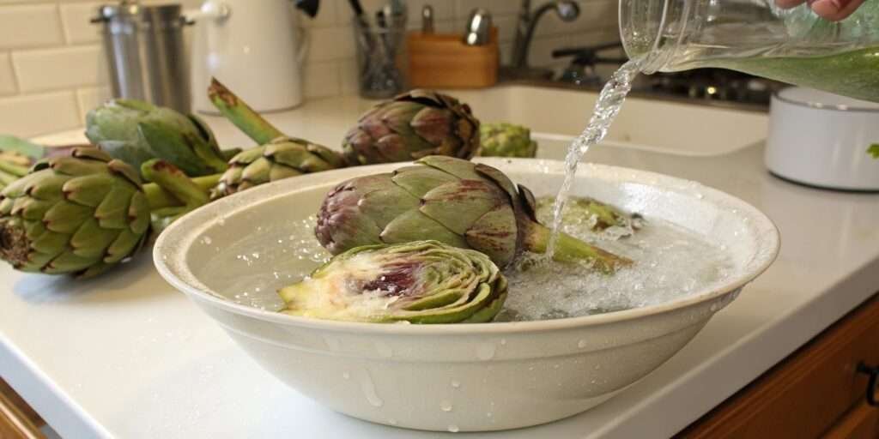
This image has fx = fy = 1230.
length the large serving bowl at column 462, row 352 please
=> ~31.1cm
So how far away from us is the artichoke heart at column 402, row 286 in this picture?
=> ~66.1cm
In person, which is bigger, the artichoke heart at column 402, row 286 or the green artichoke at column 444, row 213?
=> the green artichoke
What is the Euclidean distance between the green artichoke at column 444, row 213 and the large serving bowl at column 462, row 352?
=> ~14.1cm
